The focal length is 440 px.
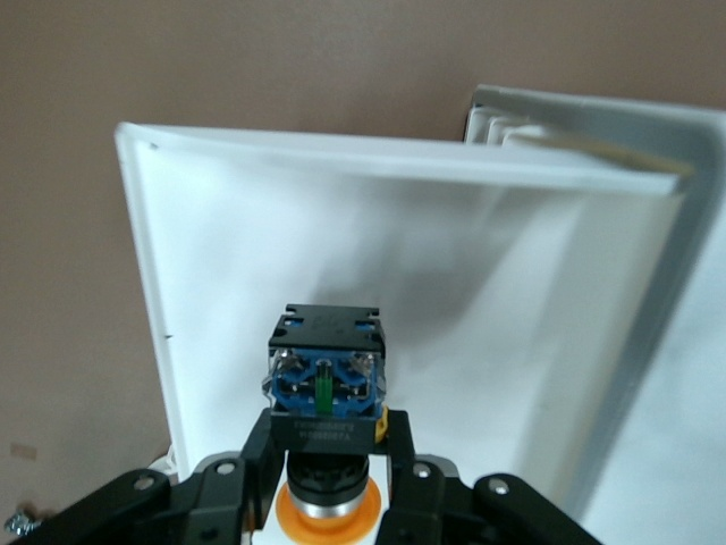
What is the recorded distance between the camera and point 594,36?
0.335 m

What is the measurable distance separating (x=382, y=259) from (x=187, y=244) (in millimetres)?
87

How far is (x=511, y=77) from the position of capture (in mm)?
348

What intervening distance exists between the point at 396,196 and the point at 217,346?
0.379 feet

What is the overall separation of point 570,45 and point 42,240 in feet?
1.618

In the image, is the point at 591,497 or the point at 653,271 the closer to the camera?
the point at 653,271

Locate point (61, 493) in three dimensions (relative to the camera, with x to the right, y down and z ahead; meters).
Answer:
(-0.396, 0.285, 0.566)

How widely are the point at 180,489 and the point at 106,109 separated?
0.355 m

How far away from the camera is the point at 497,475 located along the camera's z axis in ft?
0.364

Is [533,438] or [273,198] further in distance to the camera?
[533,438]

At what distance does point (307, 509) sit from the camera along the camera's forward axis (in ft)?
0.487

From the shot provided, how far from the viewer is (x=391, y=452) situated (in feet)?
0.421

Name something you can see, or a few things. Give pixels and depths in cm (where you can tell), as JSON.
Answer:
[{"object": "yellow cap", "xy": [330, 530]}, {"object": "white drawer floor", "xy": [477, 274], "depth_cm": 19.5}]

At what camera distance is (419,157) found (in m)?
0.165

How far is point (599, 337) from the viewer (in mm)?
184

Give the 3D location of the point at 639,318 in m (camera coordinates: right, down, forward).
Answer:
(0.090, 0.015, 0.144)

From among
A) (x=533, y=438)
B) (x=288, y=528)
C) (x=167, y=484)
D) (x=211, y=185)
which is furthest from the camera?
(x=533, y=438)

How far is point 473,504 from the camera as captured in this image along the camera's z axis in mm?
109
